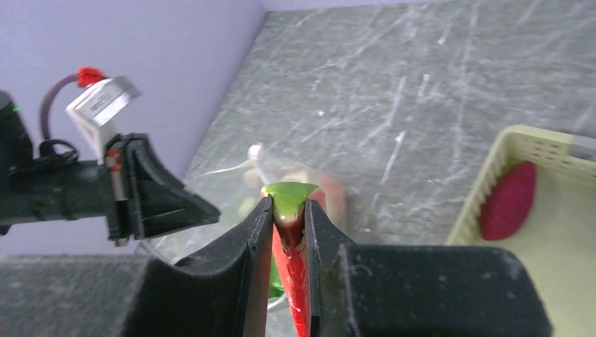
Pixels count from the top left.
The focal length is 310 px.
> Find the depth of the spot at pixel 261,103.
a: 0.173 meters
b: 0.733 meters
c: 0.356 meters
d: 1.510 meters
b
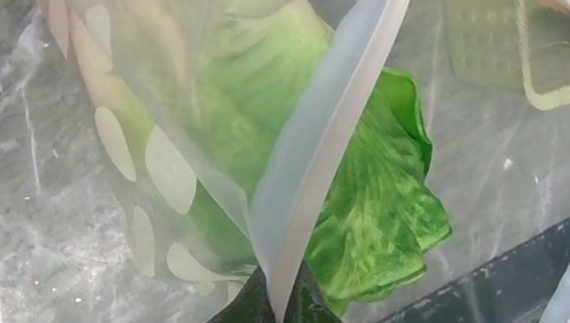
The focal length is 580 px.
> Find the depth of the spot at pixel 463,70.
a: 0.865 meters
b: 1.262 meters
c: 0.407 meters
d: 0.594 meters
c
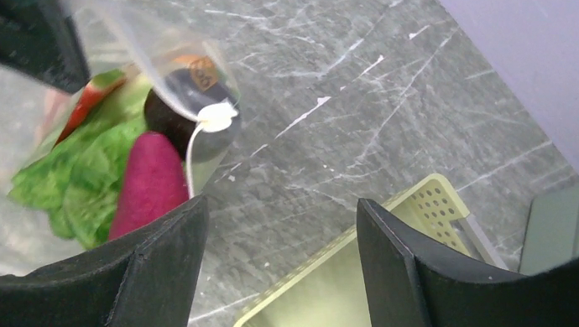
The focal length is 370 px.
> Find the depth of the spot at pixel 35,240.
a: 0.784 meters
b: 0.386 meters
b
